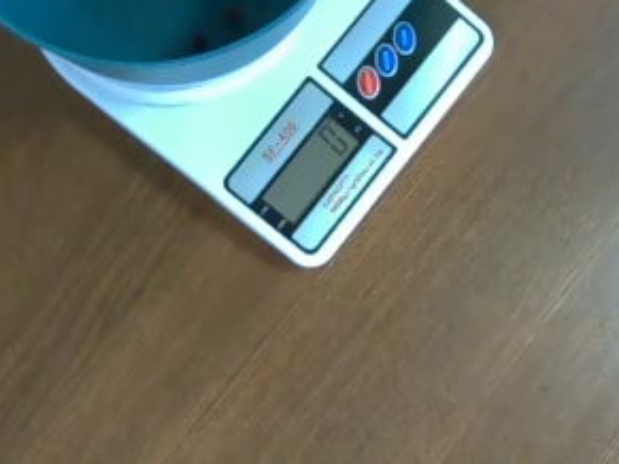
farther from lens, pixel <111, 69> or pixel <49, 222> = pixel <49, 222>
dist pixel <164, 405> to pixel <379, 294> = 11.9 centimetres
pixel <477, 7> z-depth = 36.8 centimetres
